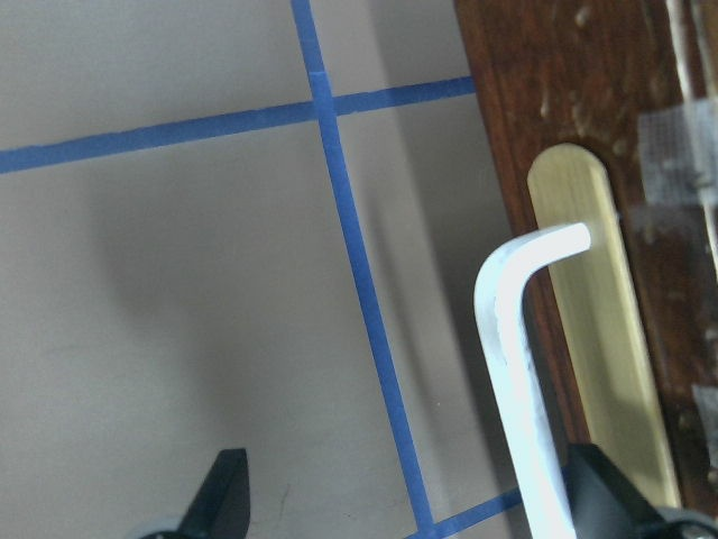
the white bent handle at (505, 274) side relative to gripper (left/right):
Right.
